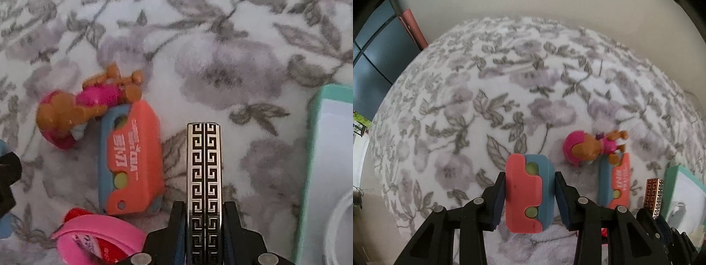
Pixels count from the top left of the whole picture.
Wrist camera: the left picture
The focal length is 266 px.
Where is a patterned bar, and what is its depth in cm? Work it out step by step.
Location: (205, 181)
Edges: (188, 211), (222, 211)
Span in the image = 222 - 188 = 34 px
Real span ~ 1.5 cm
Depth = focal length * real span / span in the image = 266 * 1.5 / 34 = 11.7 cm
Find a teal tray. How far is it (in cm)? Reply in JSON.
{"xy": [314, 138], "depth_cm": 13.1}
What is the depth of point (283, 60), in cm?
17.2
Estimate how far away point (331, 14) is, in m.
0.20
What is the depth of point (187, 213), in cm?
11.0
